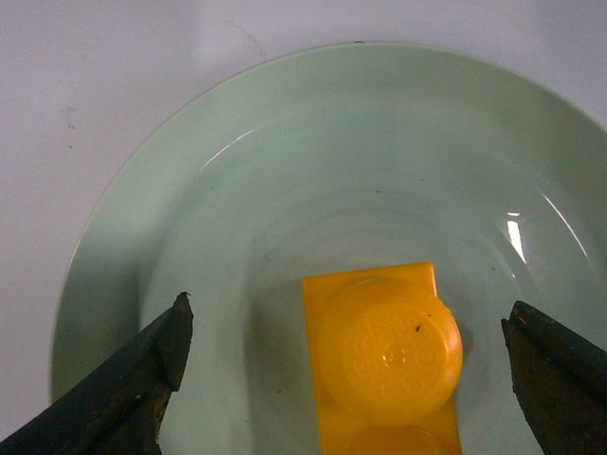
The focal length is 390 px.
the green dish at pixel (x=348, y=156) relative to the jaws, all three axes please
Reply in plain English.
The displacement from the fingertips to the green dish at pixel (x=348, y=156) in the end-effector frame is 4 mm to the right, 29 mm up and 47 mm forward.
How far laterally do the gripper fingers have to travel to be aligned with the yellow block at pixel (x=384, y=341)? Reply in plain English.
The side offset from the fingertips to the yellow block at pixel (x=384, y=341) works out to 6 mm to the right.
I want to know how far the yellow block at pixel (x=384, y=341) is from the camera. Reply in plain English.
The picture puts the yellow block at pixel (x=384, y=341) at a depth of 76 mm.
